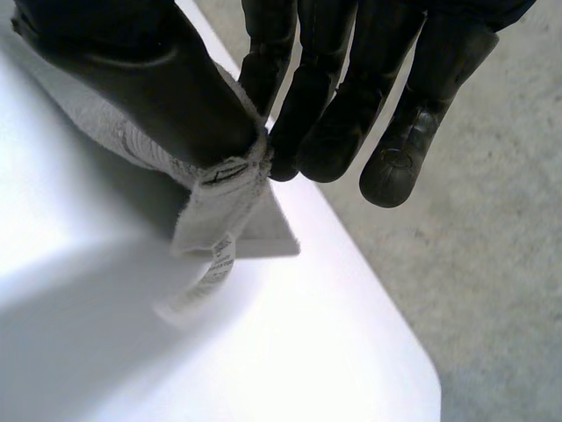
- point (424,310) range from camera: 60.8 centimetres.
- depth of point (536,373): 54.6 centimetres.
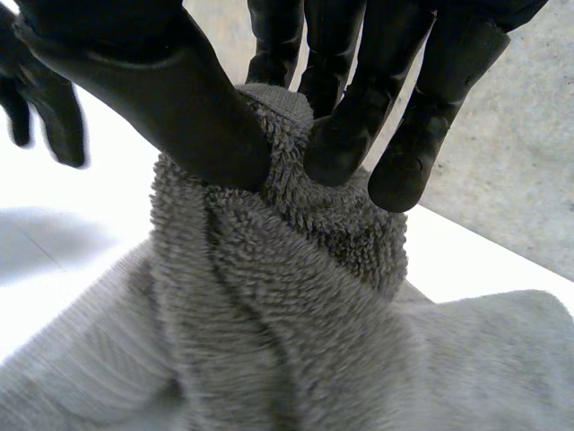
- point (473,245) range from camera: 56.4 centimetres.
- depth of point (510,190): 56.6 centimetres.
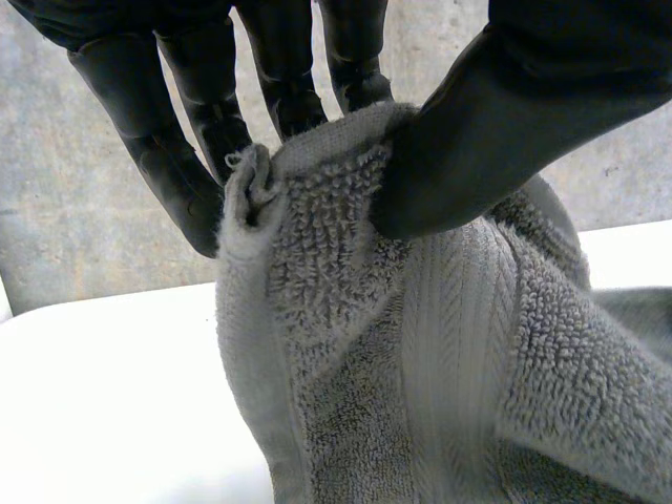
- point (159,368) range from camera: 37.4 centimetres.
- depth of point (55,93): 52.7 centimetres.
